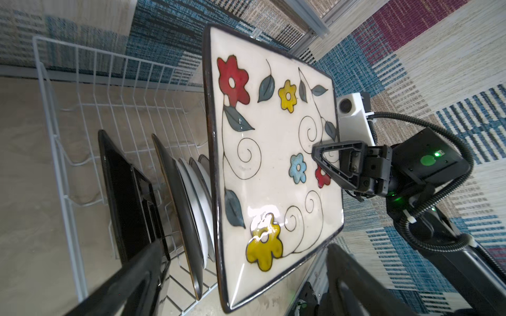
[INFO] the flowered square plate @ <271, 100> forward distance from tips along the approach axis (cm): 13.3
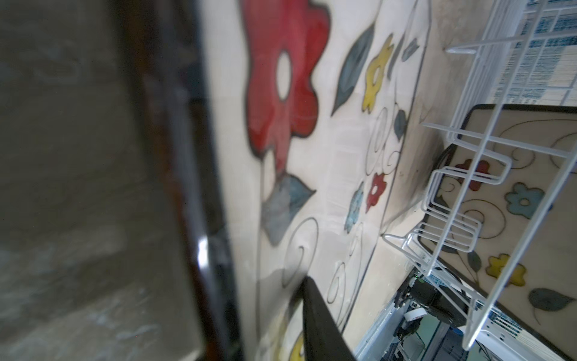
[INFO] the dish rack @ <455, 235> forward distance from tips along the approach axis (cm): 15.6
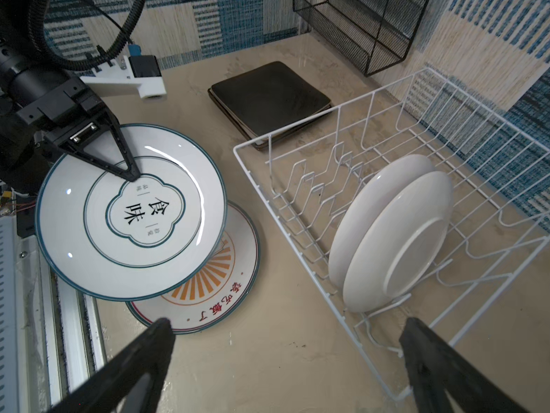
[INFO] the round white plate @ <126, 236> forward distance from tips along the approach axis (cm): 17.8
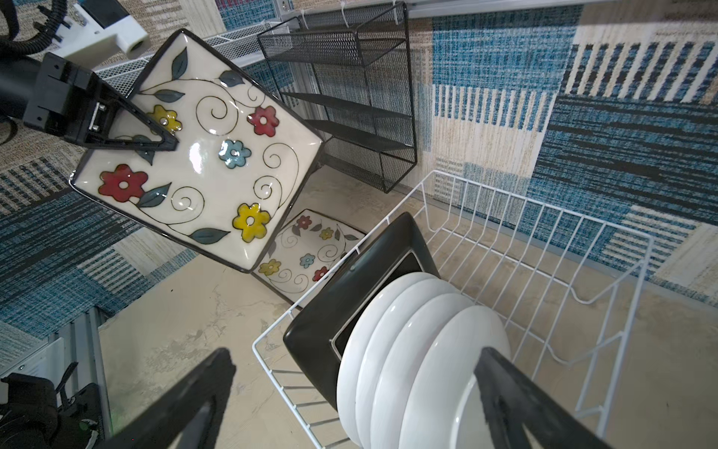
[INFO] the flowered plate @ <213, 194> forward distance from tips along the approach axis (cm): 24.5
